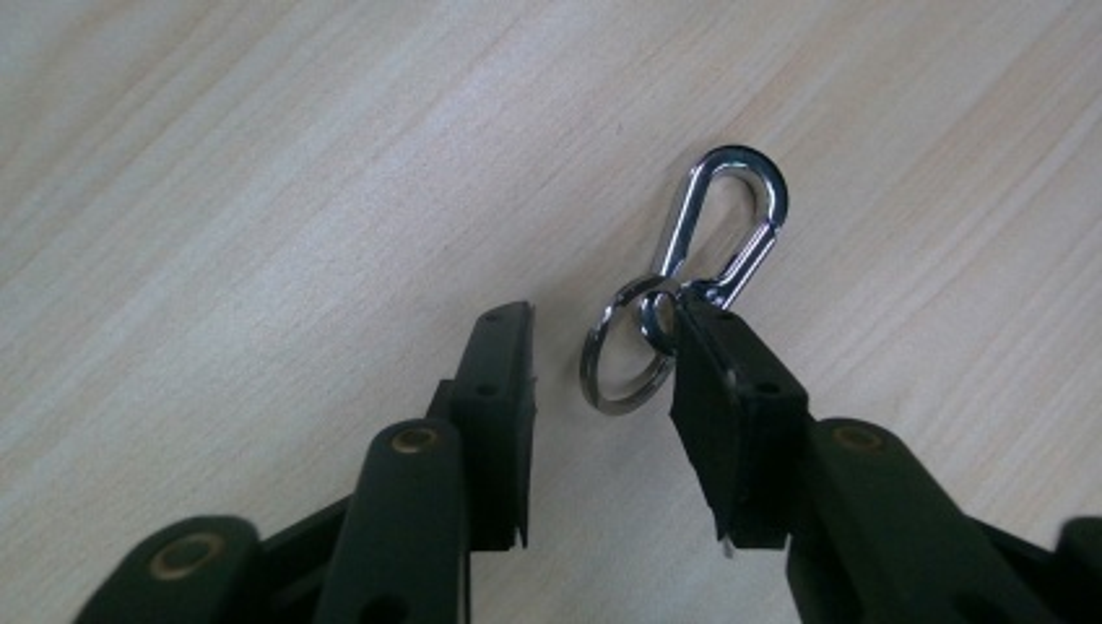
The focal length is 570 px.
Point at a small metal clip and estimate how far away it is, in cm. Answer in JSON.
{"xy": [736, 162], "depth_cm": 12.1}
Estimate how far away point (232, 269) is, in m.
0.111
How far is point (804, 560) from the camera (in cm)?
7.0
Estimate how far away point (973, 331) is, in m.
0.136
